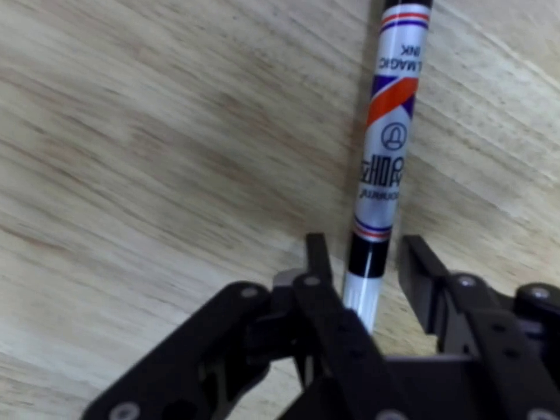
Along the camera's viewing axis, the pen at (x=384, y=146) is 14.8 cm out.
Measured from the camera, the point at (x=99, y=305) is 17.4 cm away.
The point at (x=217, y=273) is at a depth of 17.4 cm.
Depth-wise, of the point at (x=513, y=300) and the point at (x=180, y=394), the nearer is the point at (x=180, y=394).
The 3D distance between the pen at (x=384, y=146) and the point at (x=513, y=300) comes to 6.3 cm.
